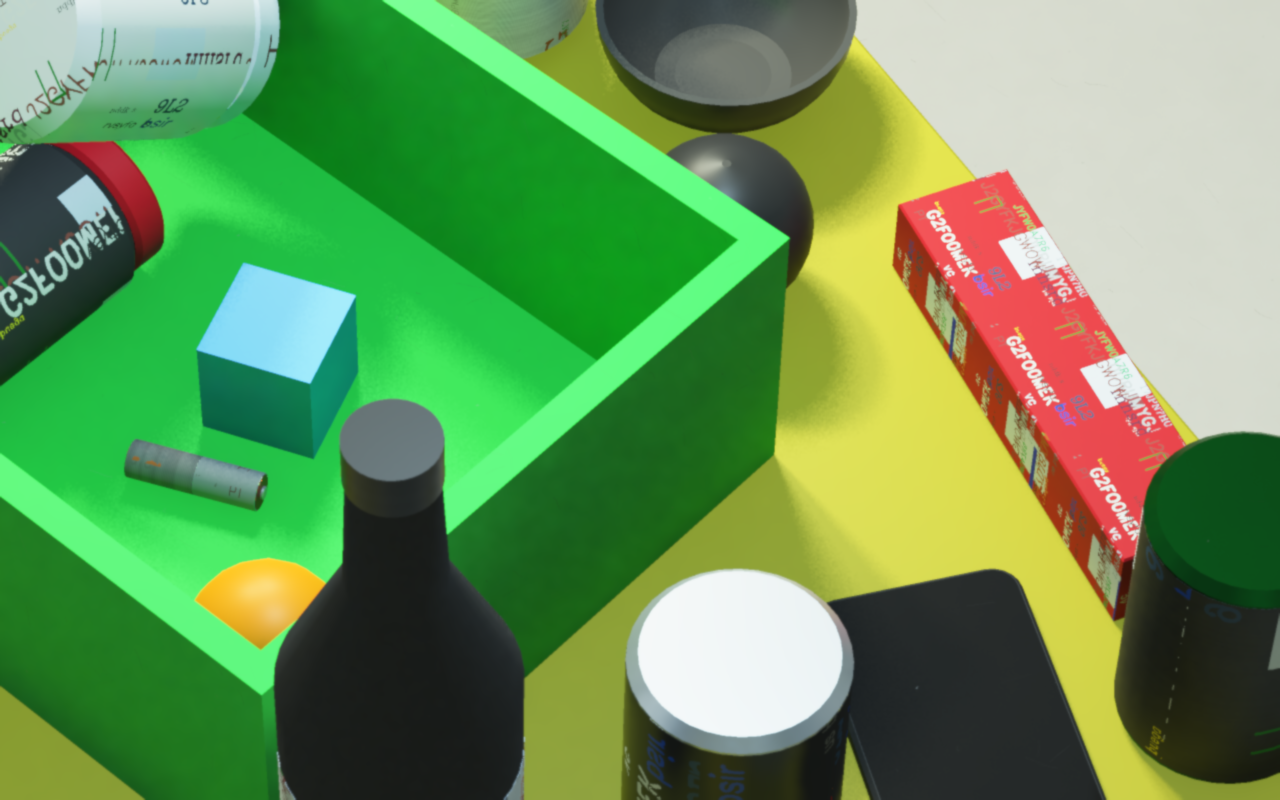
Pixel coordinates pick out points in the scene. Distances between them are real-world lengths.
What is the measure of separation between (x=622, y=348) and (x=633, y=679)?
0.422 feet

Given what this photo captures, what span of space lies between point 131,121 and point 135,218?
5.4 centimetres

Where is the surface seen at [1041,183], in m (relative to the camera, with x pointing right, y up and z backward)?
(0.232, 0.125, -2.814)

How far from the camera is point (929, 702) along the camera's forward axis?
66.55 inches

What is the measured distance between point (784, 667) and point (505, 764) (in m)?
0.132

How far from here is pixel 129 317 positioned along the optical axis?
1.799m

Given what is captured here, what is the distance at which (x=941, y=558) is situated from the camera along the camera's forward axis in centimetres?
174.0

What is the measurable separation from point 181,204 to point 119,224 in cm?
7.6

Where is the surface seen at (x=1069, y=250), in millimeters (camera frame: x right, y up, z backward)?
(245, 85, -2782)

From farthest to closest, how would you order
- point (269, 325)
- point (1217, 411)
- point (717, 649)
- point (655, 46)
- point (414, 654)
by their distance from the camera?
point (1217, 411)
point (655, 46)
point (269, 325)
point (717, 649)
point (414, 654)

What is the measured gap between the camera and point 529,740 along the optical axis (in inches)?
66.41

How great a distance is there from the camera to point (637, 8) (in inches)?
74.11

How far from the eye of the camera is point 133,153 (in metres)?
1.850

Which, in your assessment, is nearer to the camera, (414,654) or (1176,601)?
(414,654)

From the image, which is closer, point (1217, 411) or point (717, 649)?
point (717, 649)

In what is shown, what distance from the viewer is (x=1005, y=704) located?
1.691 m

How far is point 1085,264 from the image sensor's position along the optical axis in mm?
2776
